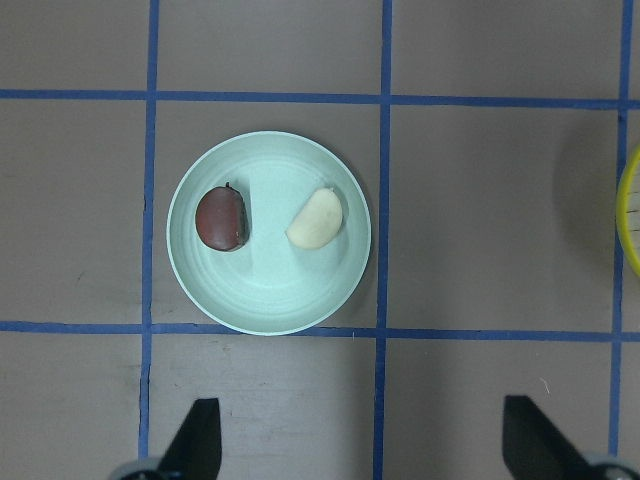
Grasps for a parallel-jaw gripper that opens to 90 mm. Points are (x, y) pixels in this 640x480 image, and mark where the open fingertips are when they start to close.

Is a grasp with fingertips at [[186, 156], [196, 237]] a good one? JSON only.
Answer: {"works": false, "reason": "slips"}

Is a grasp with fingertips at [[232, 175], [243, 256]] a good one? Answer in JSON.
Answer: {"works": true}

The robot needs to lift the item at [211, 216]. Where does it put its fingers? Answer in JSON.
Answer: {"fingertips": [[191, 219], [254, 215]]}

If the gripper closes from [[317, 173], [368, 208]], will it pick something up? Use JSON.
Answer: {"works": false, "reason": "slips"}

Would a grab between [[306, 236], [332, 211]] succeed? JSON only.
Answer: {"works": false, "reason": "too_narrow"}

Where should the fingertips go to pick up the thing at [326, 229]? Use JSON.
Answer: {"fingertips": [[295, 203], [344, 240]]}

